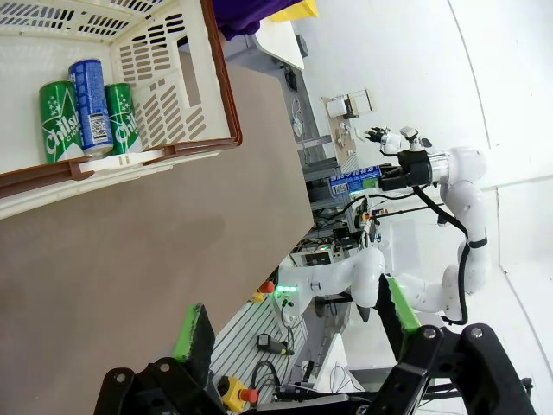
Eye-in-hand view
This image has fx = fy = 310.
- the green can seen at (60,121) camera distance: 30.6 centimeters
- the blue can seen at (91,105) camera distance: 34.6 centimeters
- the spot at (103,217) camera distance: 40.7 centimeters
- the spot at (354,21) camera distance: 369.0 centimeters
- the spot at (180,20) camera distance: 37.4 centimeters
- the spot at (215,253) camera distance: 64.1 centimeters
